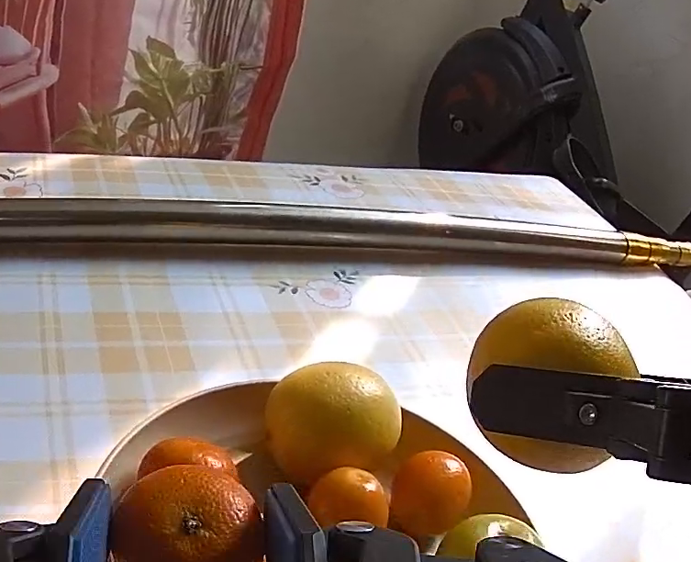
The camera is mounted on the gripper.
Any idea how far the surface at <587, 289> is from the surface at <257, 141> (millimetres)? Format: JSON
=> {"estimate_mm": 796}
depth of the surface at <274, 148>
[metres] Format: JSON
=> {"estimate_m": 1.641}
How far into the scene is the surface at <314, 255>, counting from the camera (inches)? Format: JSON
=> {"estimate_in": 18.8}
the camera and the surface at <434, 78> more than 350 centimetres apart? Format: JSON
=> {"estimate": false}
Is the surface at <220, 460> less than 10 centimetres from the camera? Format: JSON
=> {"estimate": false}
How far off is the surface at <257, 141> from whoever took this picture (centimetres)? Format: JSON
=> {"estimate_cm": 122.5}
